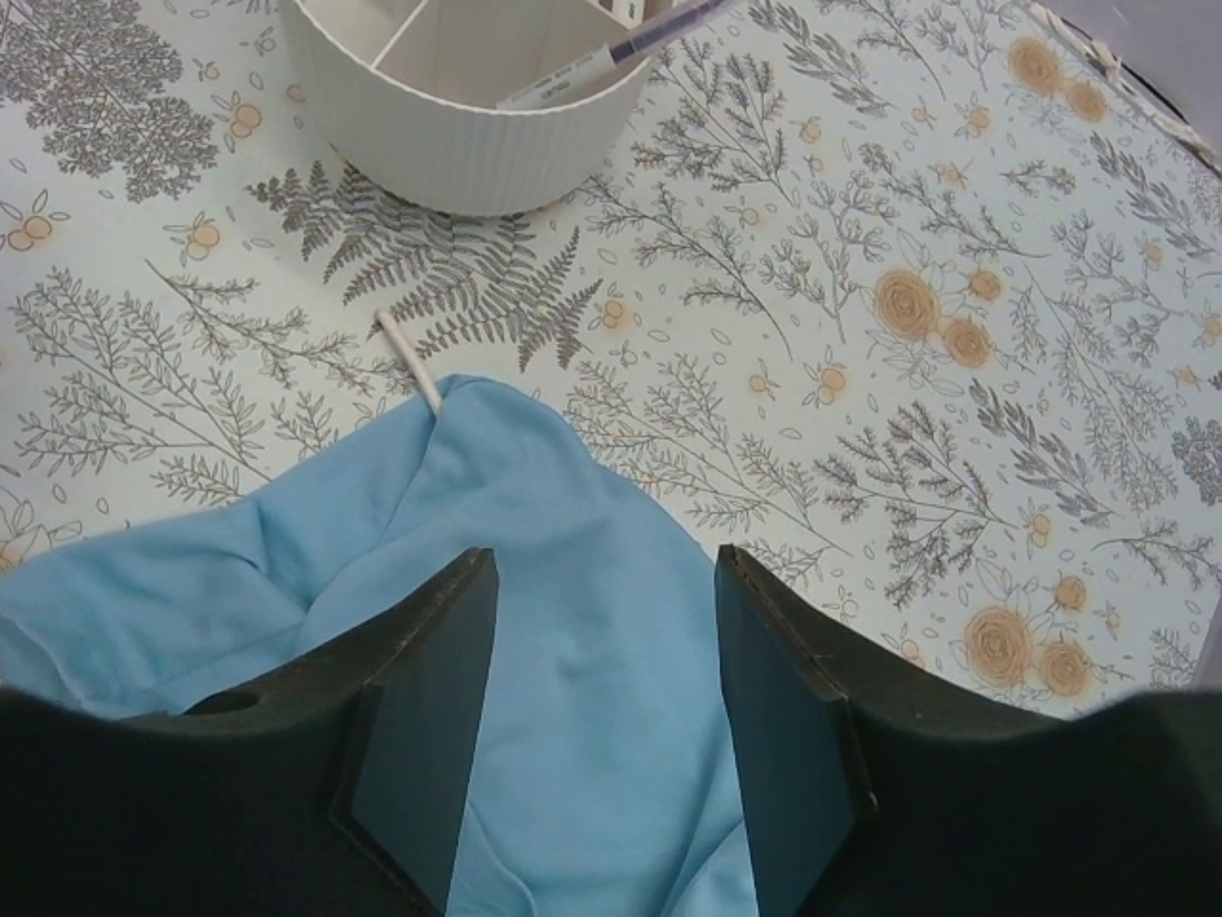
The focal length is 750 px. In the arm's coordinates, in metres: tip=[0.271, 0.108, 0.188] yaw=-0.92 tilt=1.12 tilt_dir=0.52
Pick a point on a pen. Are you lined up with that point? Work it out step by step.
Pen: at (642, 46)
Spot straight below the gripper: (503, 606)
Offset right in the picture ~ 0.032 m
Offset up in the picture ~ 0.193 m
Picture right, in the arm's axes = (cos(yaw), sin(yaw)) = (cos(-0.92), sin(-0.92)) = (0.606, -0.796)
Picture up, in the arm's axes = (-sin(yaw), cos(yaw)) = (0.796, 0.606)
Move = offset right * picture right + offset up * picture up = 0.032 * (0.606, -0.796) + 0.193 * (0.796, 0.606) = (0.173, 0.091) m
New position = tip + move = (0.271, 0.108) + (0.173, 0.091) = (0.444, 0.199) m
Distance to move = sqrt(0.173**2 + 0.091**2) = 0.195 m
Lined up (within 0.02 m)? 0.195 >= 0.02, so no
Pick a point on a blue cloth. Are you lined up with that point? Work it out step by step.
Blue cloth: at (604, 810)
Spot straight below the gripper: (503, 606)
Offset right in the picture ~ 0.041 m
Offset up in the picture ~ -0.079 m
Picture right, in the arm's axes = (cos(yaw), sin(yaw)) = (cos(-0.92), sin(-0.92)) = (0.606, -0.796)
Picture up, in the arm's axes = (-sin(yaw), cos(yaw)) = (0.796, 0.606)
Move = offset right * picture right + offset up * picture up = 0.041 * (0.606, -0.796) + (-0.079) * (0.796, 0.606) = (-0.038, -0.081) m
New position = tip + move = (0.271, 0.108) + (-0.038, -0.081) = (0.233, 0.027) m
Distance to move = sqrt((-0.038)**2 + (-0.081)**2) = 0.089 m
Lined up (within 0.02 m)? 0.089 >= 0.02, so no
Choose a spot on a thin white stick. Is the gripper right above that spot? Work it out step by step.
Thin white stick: at (405, 348)
Spot straight below the gripper: (503, 606)
Offset right in the picture ~ -0.045 m
Offset up in the picture ~ 0.106 m
Picture right, in the arm's axes = (cos(yaw), sin(yaw)) = (cos(-0.92), sin(-0.92)) = (0.606, -0.796)
Picture up, in the arm's axes = (-sin(yaw), cos(yaw)) = (0.796, 0.606)
Move = offset right * picture right + offset up * picture up = -0.045 * (0.606, -0.796) + 0.106 * (0.796, 0.606) = (0.057, 0.100) m
New position = tip + move = (0.271, 0.108) + (0.057, 0.100) = (0.328, 0.208) m
Distance to move = sqrt(0.057**2 + 0.100**2) = 0.115 m
Lined up (within 0.02 m)? 0.115 >= 0.02, so no
